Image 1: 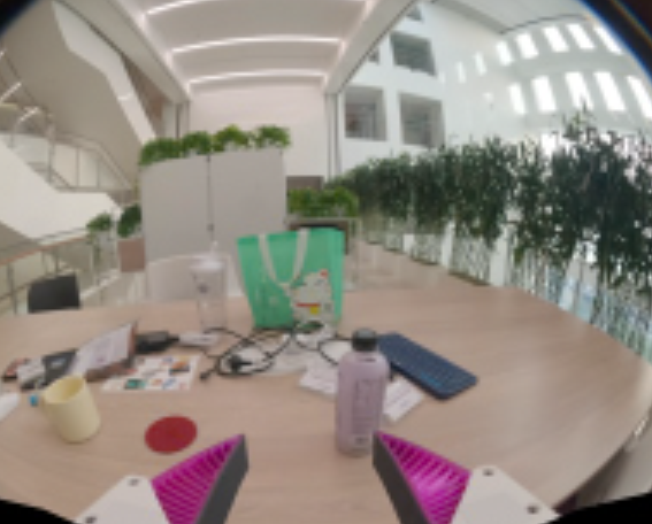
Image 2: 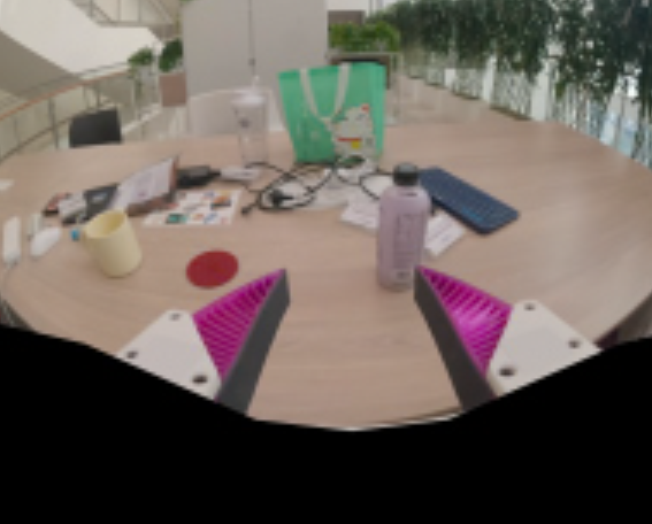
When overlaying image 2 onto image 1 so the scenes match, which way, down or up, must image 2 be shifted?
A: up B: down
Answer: B
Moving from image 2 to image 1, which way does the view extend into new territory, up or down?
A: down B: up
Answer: B
